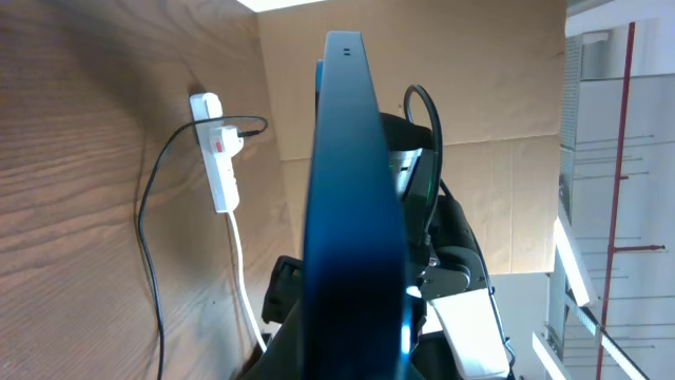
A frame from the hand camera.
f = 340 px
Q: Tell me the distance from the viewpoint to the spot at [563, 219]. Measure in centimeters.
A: I'd estimate 286.8 cm.
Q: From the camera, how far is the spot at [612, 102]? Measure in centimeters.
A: 261.2 cm from the camera.
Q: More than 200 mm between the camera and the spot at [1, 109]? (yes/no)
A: Yes.
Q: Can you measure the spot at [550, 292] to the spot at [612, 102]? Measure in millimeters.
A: The distance is about 1878 mm.
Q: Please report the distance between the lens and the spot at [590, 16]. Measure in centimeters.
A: Roughly 231.7 cm from the viewpoint.
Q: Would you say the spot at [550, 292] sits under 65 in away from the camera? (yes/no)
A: No.
